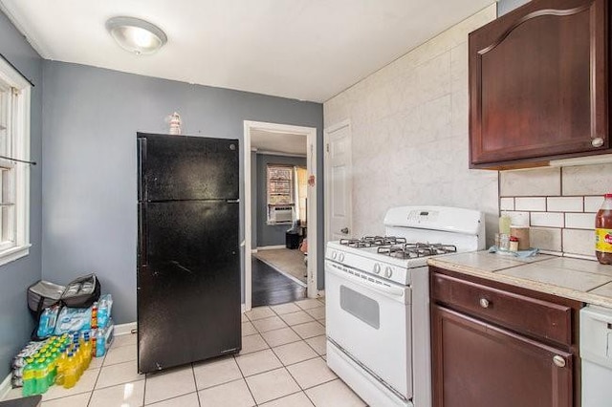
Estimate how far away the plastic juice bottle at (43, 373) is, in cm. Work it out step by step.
Edge pixels: (42, 360), (44, 393)
Real size ≈ 20.4 cm
Size in the image = √((44 - 42)² + (393 - 360)²) = 33 px
Focal length ≈ 300 px
Distance from the camera = focal length · real size / size in the image = 300 · 20.4 / 33 = 185.5 cm
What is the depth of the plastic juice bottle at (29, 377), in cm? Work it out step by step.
Edge pixels: (28, 362), (28, 396)
Real size ≈ 20.4 cm
Size in the image = 396 - 362 = 34 px
Distance from the camera = focal length · real size / size in the image = 300 · 20.4 / 34 = 180.0 cm
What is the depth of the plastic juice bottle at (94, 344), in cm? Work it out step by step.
Edge pixels: (94, 329), (93, 357)
Real size ≈ 21.8 cm
Size in the image = √((94 - 93)² + (357 - 329)²) = 28 px
Distance from the camera = focal length · real size / size in the image = 300 · 21.8 / 28 = 233.6 cm
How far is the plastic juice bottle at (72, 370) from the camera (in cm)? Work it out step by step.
Edge pixels: (75, 353), (70, 388)
Real size ≈ 23.0 cm
Size in the image = √((75 - 70)² + (388 - 353)²) = 35 px
Distance from the camera = focal length · real size / size in the image = 300 · 23.0 / 35 = 197.1 cm
